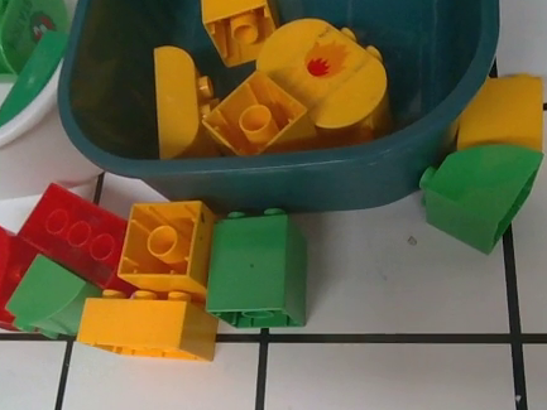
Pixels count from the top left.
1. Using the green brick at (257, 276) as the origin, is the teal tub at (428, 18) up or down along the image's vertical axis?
up
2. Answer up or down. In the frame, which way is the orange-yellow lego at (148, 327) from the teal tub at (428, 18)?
down
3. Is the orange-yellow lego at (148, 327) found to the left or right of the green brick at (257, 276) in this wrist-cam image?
left
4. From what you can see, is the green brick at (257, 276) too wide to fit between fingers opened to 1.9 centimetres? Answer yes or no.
yes
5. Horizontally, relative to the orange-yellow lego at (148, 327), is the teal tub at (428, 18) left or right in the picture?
right
